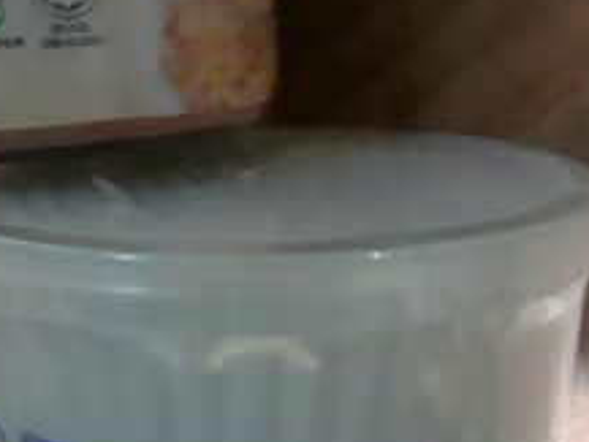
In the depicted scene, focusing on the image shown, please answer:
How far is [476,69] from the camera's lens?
137 mm

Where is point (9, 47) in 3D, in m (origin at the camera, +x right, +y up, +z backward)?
(-0.029, 0.018, -0.088)

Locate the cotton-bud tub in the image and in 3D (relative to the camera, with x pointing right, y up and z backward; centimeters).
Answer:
[261, 337], at (-0.3, -1.0, -7.6)

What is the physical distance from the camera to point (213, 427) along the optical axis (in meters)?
0.077

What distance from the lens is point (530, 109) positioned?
13.6 cm

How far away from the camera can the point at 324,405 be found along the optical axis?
0.257 ft

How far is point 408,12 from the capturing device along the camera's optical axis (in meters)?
0.139

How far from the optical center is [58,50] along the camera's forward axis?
88mm

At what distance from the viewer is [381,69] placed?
0.465ft

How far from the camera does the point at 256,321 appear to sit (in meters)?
0.076

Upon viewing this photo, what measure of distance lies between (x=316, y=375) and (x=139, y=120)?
0.034 meters

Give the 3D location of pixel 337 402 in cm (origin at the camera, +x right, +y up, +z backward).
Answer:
(0.4, -1.6, -7.9)
